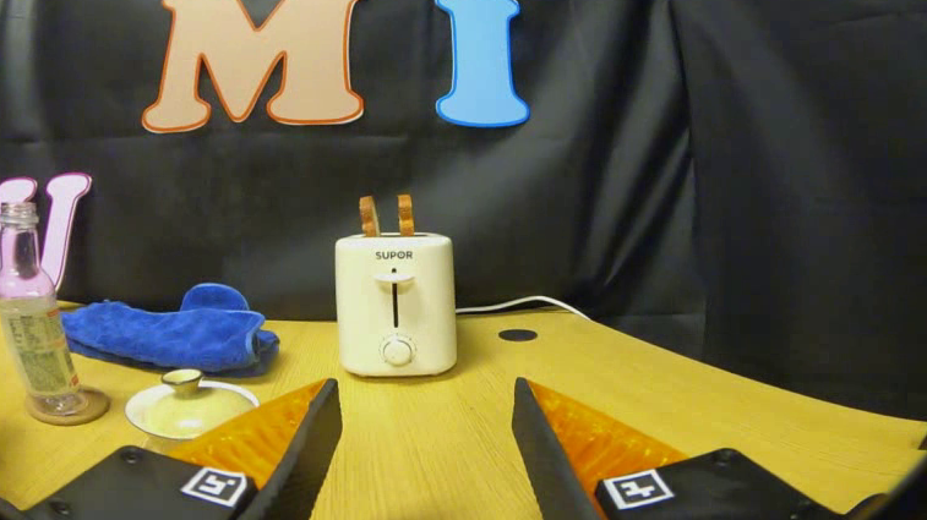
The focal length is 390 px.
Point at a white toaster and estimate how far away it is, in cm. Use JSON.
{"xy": [391, 266], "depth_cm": 38.6}
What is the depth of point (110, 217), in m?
0.534
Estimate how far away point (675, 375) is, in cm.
32.8
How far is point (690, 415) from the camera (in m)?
0.240
